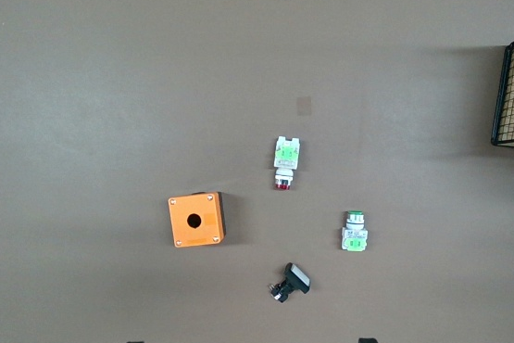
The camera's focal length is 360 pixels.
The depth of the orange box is 55 centimeters.
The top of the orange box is 6 centimeters above the tabletop.
